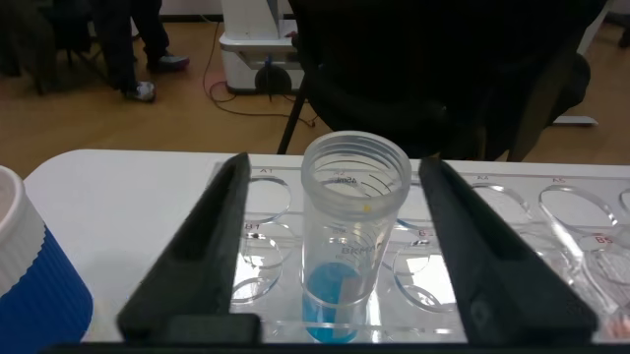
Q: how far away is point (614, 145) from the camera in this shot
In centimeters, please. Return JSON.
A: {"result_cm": 141.6}
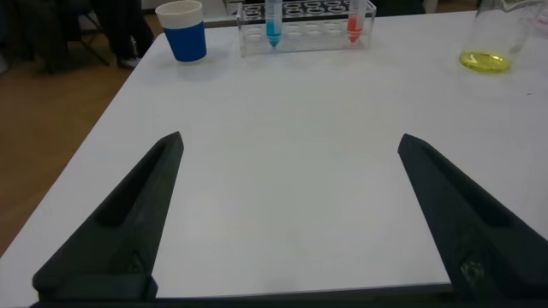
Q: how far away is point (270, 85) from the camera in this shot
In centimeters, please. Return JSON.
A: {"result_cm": 43.3}
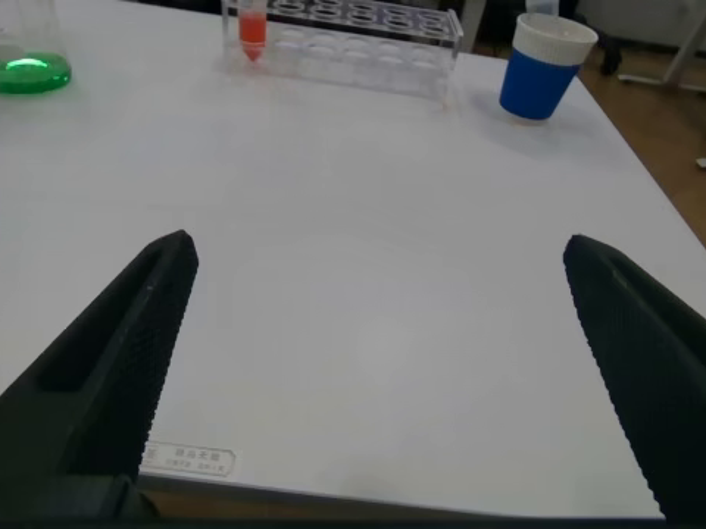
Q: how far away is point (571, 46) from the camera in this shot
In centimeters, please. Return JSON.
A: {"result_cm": 44.0}
